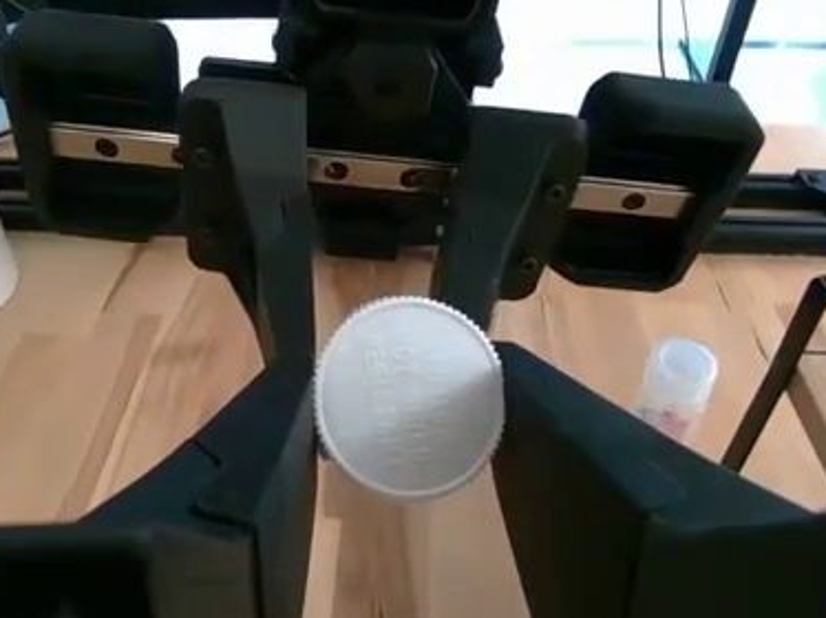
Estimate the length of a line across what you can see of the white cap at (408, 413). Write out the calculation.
Real size ≈ 2.6 cm
Edges: (408, 299), (408, 499)
Size in the image = 499 - 299 = 200 px
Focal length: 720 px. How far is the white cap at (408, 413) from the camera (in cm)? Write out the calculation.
Distance = focal length · real size / size in the image = 720 · 2.6 / 200 = 9.4 cm
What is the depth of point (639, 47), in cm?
254.0
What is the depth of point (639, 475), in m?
0.066
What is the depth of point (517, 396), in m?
0.089
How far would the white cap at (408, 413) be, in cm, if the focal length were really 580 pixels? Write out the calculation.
Distance = focal length · real size / size in the image = 580 · 2.6 / 200 = 7.5 cm
